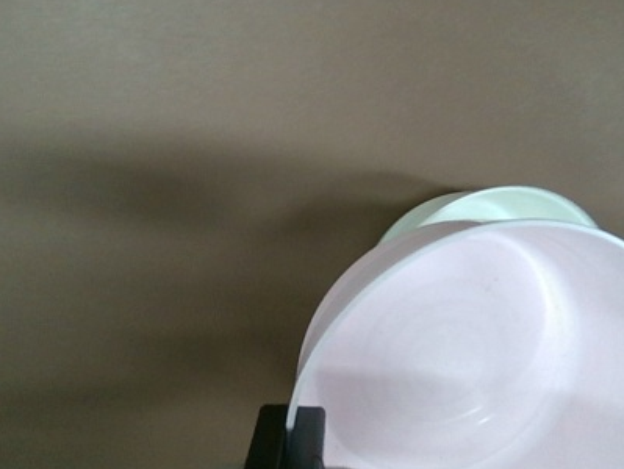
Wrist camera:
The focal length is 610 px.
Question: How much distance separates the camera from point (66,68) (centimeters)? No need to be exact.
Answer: around 24 cm

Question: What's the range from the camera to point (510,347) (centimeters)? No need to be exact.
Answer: around 21 cm

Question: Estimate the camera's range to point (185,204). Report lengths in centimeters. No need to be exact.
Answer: around 27 cm

